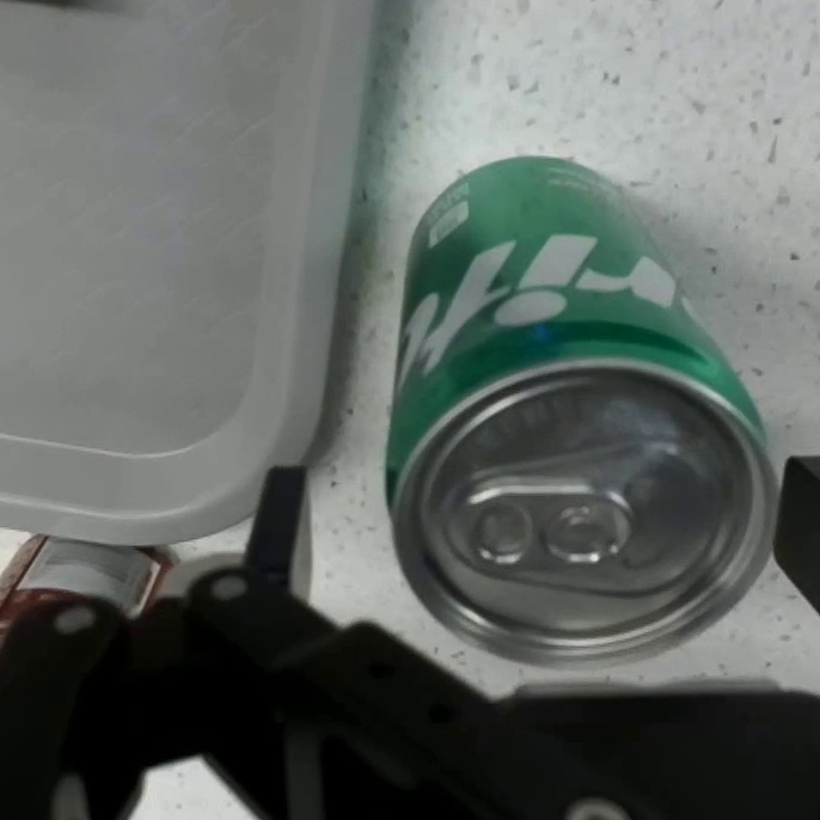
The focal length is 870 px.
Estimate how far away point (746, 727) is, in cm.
8.8
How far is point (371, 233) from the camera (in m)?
0.213
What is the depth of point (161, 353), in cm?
23.0
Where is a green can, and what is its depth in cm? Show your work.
Position in the image: (582, 481)
Edge pixels: (392, 411), (756, 411)
Apparent size = 756 - 392 = 364 px
Real size ≈ 5.1 cm
Distance from the camera = focal length * real size / apparent size = 870 * 5.1 / 364 = 12.2 cm
